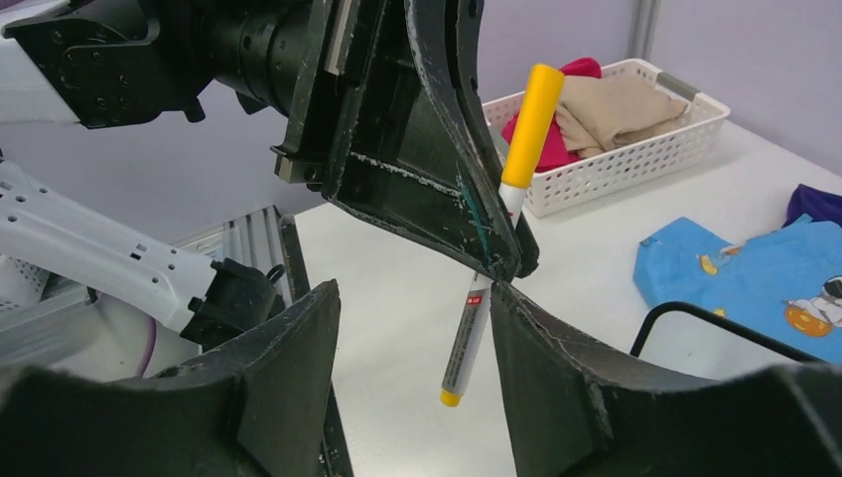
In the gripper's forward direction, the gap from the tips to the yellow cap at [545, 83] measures 4.8 centimetres.
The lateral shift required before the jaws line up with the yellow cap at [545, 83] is 4.3 centimetres right.
